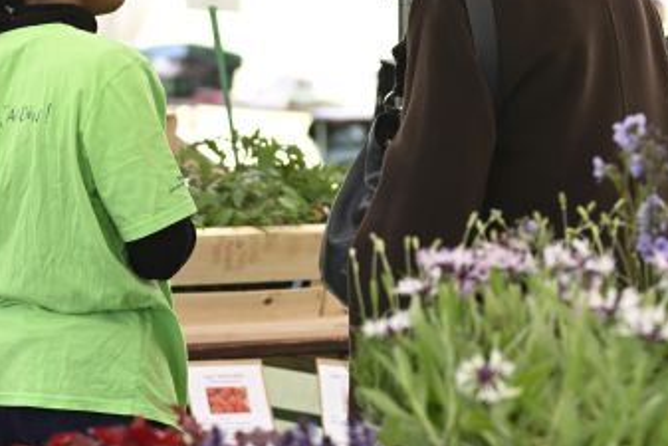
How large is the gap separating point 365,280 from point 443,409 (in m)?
1.44

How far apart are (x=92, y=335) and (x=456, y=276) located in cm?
133

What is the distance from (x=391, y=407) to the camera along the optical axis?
12.2 feet

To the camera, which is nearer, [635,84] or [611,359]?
[611,359]

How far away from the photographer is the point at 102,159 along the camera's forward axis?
17.0ft

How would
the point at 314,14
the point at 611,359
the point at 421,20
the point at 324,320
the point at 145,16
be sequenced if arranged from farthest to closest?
the point at 314,14
the point at 145,16
the point at 324,320
the point at 421,20
the point at 611,359

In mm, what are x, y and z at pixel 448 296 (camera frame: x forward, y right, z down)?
(3818, 103, 66)

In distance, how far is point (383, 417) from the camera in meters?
3.90

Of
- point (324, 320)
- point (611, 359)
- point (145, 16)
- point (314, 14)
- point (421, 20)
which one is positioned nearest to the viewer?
point (611, 359)

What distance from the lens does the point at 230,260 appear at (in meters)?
7.99

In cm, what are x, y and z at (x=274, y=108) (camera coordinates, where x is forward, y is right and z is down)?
(2196, -31, -59)

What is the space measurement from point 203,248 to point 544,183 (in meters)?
2.80

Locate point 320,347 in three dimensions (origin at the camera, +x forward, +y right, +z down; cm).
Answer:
(765, -2, 22)

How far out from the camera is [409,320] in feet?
12.6

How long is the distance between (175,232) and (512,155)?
43 cm

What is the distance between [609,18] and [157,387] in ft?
2.46

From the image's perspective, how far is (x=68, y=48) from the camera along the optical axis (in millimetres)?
5241

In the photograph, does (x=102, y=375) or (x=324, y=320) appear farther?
(x=324, y=320)

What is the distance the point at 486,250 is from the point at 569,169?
3.63 ft

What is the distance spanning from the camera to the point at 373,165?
17.3 feet

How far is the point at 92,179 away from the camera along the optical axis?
17.2 feet

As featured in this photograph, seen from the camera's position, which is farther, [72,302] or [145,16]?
[145,16]

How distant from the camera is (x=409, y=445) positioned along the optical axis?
3.73 m
